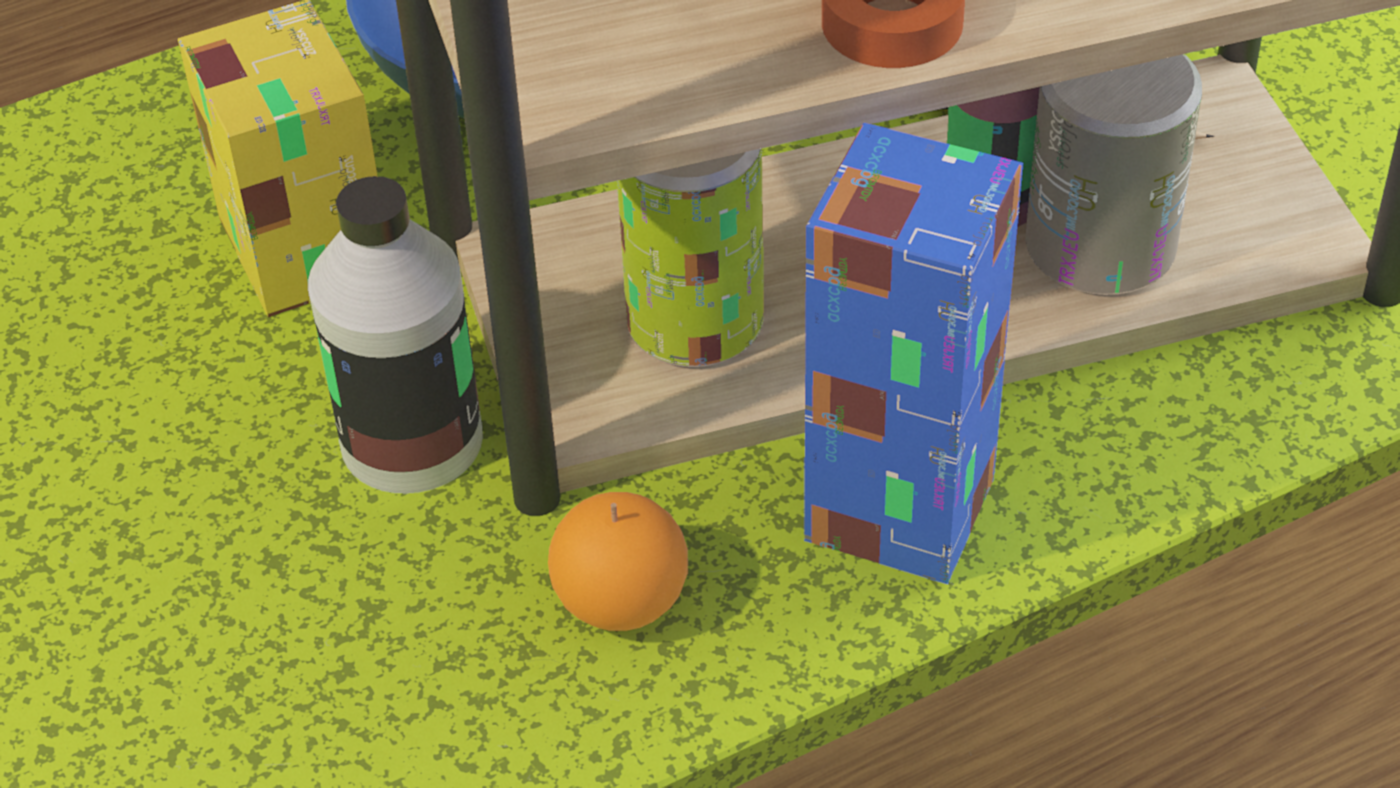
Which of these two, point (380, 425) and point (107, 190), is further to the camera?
point (107, 190)

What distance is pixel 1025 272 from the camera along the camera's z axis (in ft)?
4.033

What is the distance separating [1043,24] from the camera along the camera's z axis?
1.067 metres

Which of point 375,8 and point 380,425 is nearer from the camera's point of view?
point 380,425

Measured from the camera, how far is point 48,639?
1116mm

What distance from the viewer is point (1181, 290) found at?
47.97 inches

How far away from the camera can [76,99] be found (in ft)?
4.465

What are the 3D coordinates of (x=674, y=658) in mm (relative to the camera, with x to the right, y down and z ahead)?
(-11, 116, 1100)

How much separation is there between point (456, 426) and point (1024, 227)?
306 millimetres

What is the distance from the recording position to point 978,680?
2139mm

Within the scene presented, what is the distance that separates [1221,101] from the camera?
51.55 inches

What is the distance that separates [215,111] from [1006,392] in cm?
39.5

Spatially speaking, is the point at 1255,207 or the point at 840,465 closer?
the point at 840,465

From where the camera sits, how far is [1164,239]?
3.929 ft

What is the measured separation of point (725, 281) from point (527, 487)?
130mm

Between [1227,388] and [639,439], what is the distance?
0.926 ft

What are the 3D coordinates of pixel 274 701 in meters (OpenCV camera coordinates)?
(-0.184, 0.133, 1.090)
